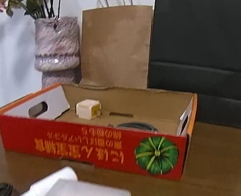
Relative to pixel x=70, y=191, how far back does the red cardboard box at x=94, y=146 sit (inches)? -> 4.2 inches
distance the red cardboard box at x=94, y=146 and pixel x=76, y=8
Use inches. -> 20.1 inches
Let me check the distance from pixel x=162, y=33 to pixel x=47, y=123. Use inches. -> 12.6 inches
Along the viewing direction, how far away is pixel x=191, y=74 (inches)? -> 20.3 inches
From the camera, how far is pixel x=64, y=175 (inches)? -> 11.1 inches
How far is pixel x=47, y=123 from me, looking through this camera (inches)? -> 13.8 inches
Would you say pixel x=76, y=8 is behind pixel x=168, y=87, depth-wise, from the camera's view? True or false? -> true
